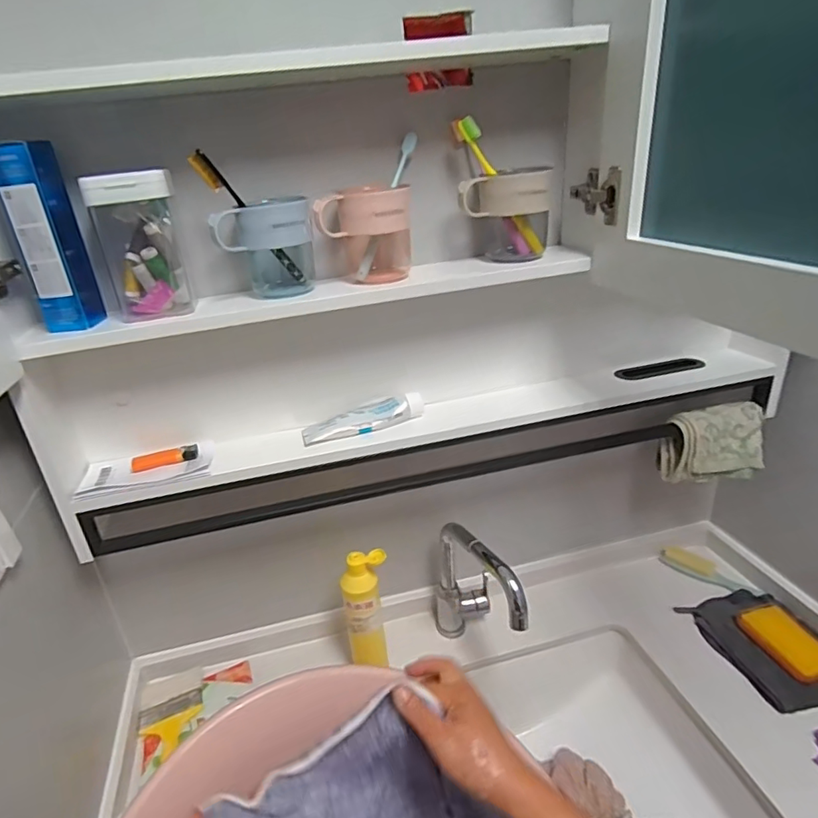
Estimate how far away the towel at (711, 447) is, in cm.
76.7
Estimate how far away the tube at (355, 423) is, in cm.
69.6
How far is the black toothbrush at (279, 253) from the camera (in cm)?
57.6
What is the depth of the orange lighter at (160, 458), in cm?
67.3
